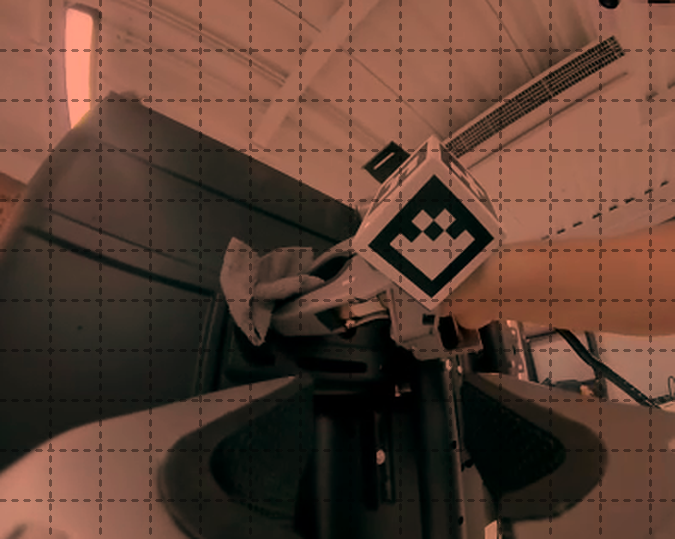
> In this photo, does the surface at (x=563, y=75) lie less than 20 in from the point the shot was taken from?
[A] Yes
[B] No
[B]
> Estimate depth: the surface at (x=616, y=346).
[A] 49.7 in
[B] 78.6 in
[B]
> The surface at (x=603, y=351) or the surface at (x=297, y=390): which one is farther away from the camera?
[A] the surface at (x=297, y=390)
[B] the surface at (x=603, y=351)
[B]
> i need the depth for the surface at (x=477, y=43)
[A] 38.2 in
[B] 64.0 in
[A]
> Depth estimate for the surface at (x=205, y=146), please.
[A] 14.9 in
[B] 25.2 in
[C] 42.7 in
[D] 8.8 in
[A]
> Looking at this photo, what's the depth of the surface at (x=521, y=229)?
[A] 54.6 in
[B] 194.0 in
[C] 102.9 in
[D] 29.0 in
[C]
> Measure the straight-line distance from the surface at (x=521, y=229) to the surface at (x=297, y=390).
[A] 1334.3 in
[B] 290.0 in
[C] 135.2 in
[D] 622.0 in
[C]
